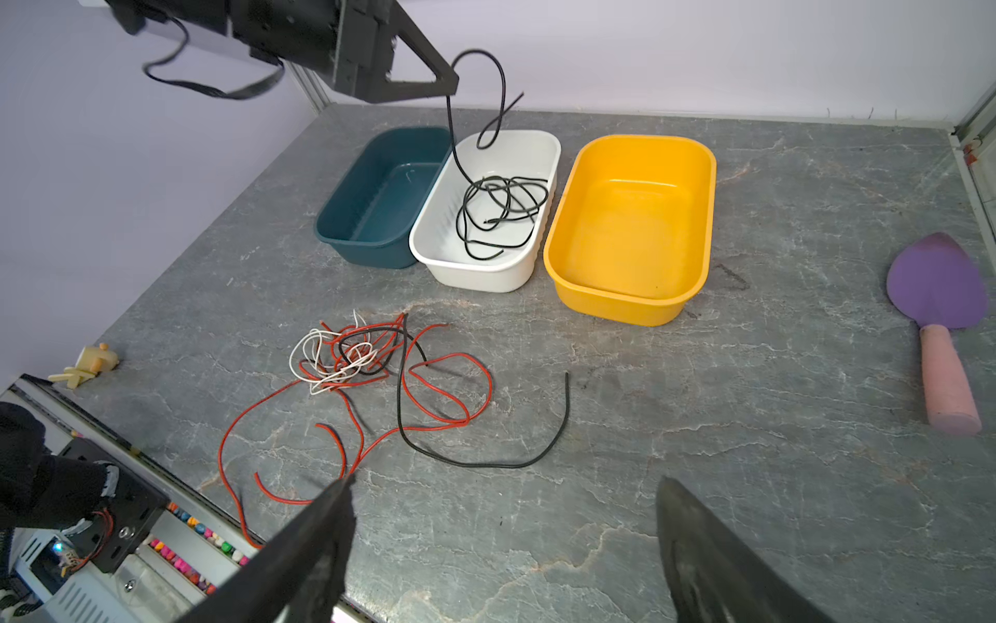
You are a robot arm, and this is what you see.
**Question:** What is the forward (approach-axis) distance from the jaw tips to the yellow bin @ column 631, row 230 in cm? Write numbers in words.
**Answer:** thirty-eight centimetres

**Question:** how far sideways is the yellow bin from the tool tip
I need it in cm. Write numbers in words.
**Answer:** right by seventeen centimetres

